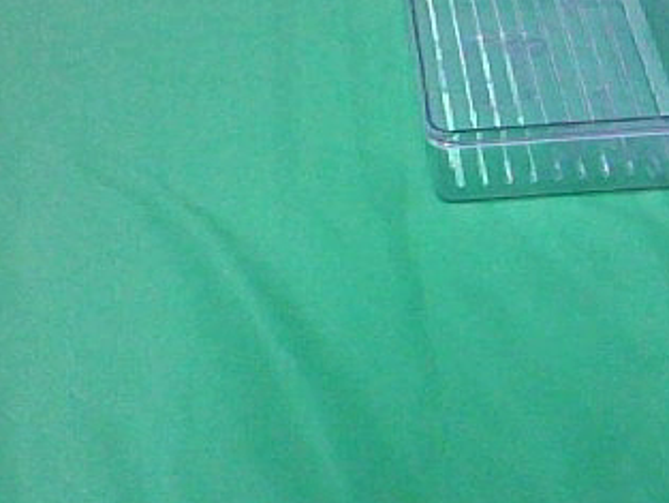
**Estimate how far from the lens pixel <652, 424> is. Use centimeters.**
Approximately 39.3 centimeters.

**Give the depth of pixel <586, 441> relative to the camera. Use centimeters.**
Approximately 39.0 centimeters.

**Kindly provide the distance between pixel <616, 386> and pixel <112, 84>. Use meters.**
Approximately 0.275 meters.

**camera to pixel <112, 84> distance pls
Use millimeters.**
Approximately 511 millimeters.

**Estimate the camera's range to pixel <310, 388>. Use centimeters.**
Approximately 40.8 centimeters.

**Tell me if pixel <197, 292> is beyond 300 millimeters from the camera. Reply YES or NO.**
YES.

